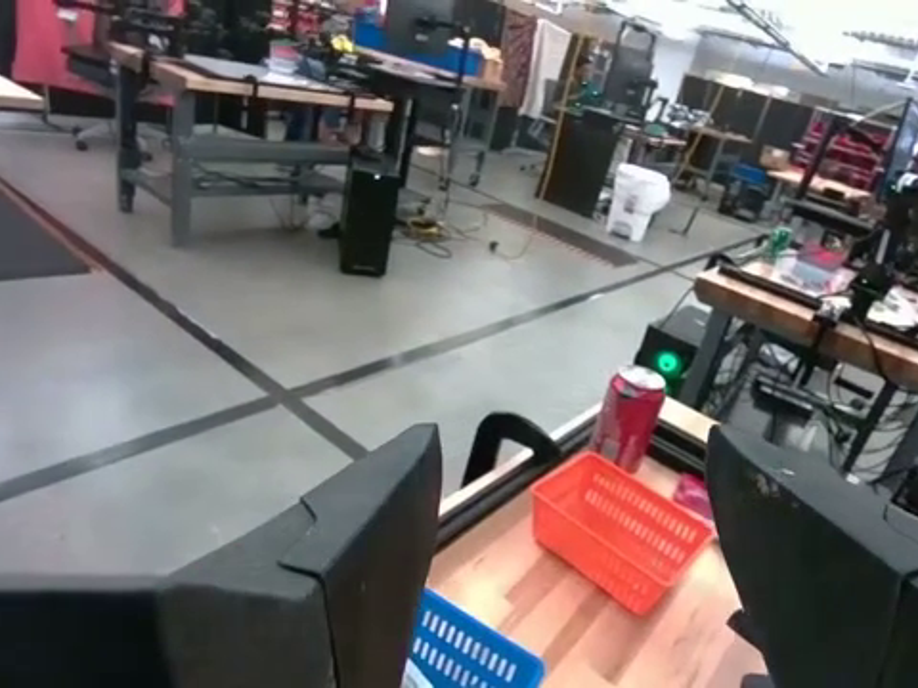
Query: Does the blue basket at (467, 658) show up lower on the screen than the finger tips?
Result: Yes
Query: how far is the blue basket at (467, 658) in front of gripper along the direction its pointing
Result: 9.2 in
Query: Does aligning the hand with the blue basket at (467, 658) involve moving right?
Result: No
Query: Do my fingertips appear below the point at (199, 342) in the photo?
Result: Yes
